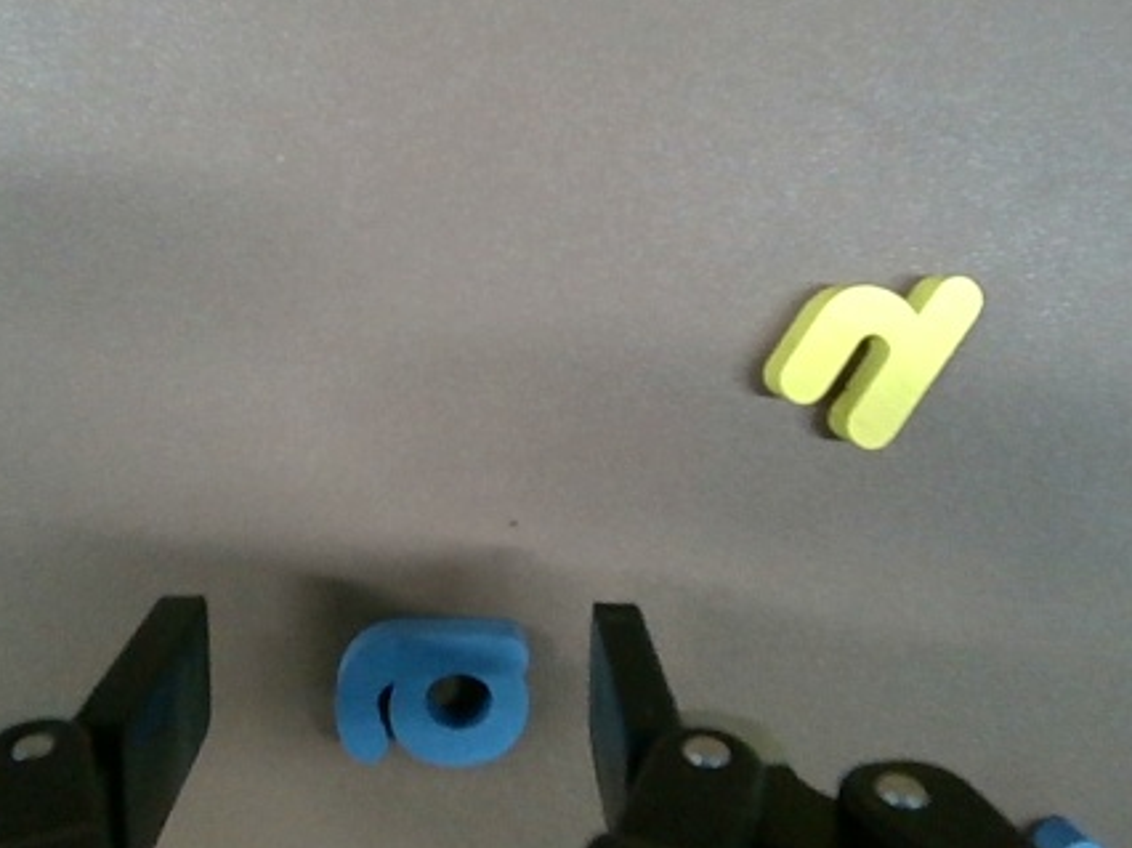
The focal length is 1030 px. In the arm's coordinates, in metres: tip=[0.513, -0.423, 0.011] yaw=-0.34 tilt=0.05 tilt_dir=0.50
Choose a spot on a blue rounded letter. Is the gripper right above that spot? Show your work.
Blue rounded letter: at (434, 687)
Going straight down, the gripper lands at: (400, 652)
Gap right in the image ~ 0.006 m
Gap up in the image ~ -0.010 m
Image right, in the arm's axes = (cos(yaw), sin(yaw)) = (cos(-0.34), sin(-0.34)) = (0.943, -0.333)
Image up, in the arm's axes = (-sin(yaw), cos(yaw)) = (0.333, 0.943)
Move = gap right * image right + gap up * image up = 0.006 * (0.943, -0.333) + (-0.010) * (0.333, 0.943) = (0.002, -0.011) m
Target = tip + move = (0.513, -0.423) + (0.002, -0.011) = (0.515, -0.434) m
Length of the move = sqrt(0.002**2 + (-0.011)**2) = 0.011 m
Lined up (within 0.02 m)? 0.011 < 0.02, so yes
